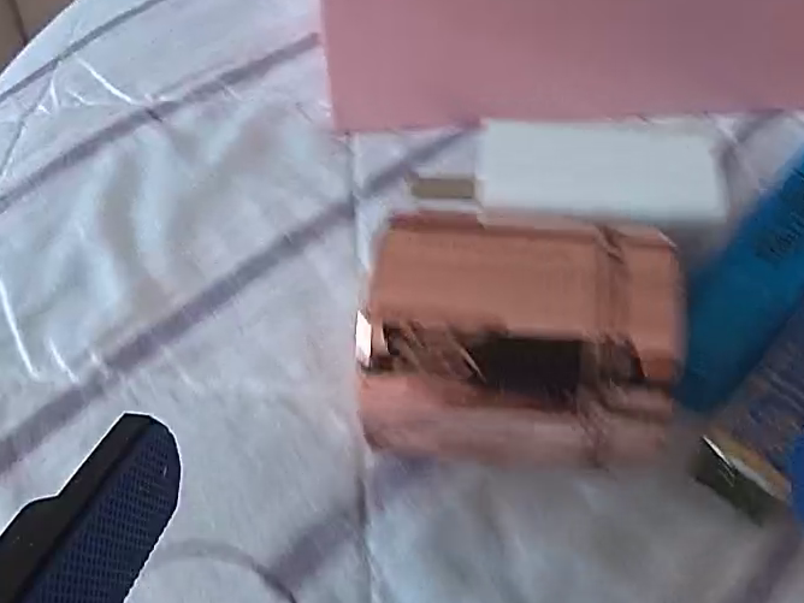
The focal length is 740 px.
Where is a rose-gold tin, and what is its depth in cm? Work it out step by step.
Position in the image: (532, 346)
Endpoints: (357, 328), (681, 354)
Apparent span = sqrt((681 - 357)^2 + (354 - 328)^2) = 325 px
Physical span ≈ 5.2 cm
Depth = focal length * physical span / apparent span = 740 * 5.2 / 325 = 11.8 cm
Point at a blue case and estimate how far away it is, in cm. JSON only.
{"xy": [793, 231], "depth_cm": 16.7}
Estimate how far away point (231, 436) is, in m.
0.14
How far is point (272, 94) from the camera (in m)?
0.21
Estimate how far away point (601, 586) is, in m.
0.12
